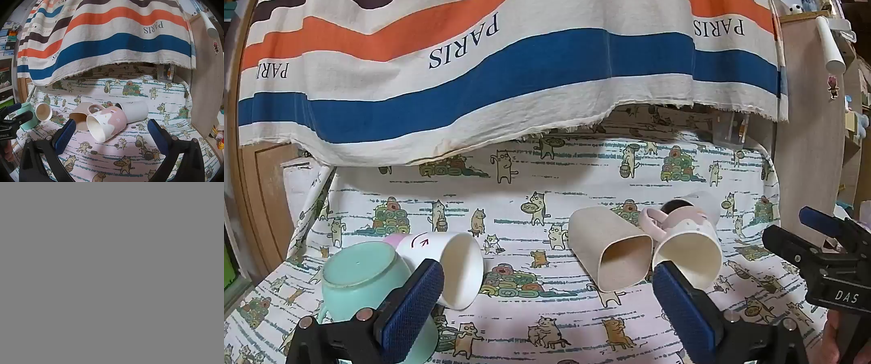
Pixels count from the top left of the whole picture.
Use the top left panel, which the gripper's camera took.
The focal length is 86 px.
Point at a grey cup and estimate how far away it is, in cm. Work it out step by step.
Pixel: (134, 112)
Edge pixels: (131, 101), (133, 122)
Apparent size = √((133 − 131)² + (122 − 101)²) = 21 px
Actual size ≈ 7.2 cm
Depth = focal length × actual size / apparent size = 86 × 7.2 / 21 = 29.5 cm
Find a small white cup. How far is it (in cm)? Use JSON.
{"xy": [42, 111], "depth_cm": 28.0}
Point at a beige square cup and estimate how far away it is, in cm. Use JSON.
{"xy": [80, 117], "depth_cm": 30.0}
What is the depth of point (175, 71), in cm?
34.3
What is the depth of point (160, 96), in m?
0.33
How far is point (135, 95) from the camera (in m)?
0.35
